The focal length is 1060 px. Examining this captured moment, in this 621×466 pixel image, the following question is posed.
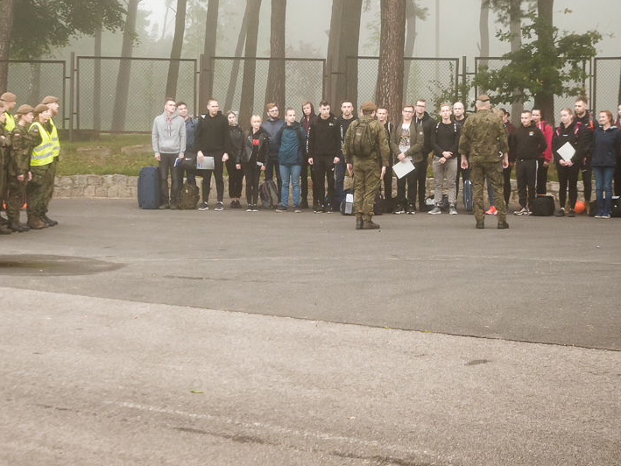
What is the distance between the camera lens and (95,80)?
28.0 metres

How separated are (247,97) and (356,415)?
27410 millimetres

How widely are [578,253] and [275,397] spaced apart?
7793mm

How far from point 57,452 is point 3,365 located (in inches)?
75.9

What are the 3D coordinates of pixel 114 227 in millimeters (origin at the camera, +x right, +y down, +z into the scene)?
(-3073, -83, 16392)

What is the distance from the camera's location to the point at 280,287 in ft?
33.4

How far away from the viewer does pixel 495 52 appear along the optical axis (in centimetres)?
7023

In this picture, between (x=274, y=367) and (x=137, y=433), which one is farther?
(x=274, y=367)

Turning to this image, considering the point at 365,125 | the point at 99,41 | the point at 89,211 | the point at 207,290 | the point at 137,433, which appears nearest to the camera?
the point at 137,433

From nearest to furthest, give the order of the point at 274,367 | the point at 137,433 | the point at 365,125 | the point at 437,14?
the point at 137,433 < the point at 274,367 < the point at 365,125 < the point at 437,14

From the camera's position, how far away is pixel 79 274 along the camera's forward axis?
1086 centimetres

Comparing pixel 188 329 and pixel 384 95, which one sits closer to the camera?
pixel 188 329

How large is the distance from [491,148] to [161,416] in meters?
11.6

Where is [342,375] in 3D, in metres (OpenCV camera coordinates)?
(0.19, 0.88, 6.73)

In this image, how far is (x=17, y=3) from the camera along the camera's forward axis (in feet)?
108

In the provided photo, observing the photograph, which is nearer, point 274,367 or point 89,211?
point 274,367

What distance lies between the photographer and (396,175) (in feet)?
62.8

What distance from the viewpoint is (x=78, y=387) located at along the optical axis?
20.5ft

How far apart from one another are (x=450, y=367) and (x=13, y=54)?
94.1 ft

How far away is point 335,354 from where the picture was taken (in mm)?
7326

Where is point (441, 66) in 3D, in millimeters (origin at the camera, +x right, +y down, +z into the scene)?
(3260, -4172, 26621)

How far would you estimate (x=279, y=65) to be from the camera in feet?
91.7

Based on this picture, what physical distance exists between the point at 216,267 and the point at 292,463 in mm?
6731
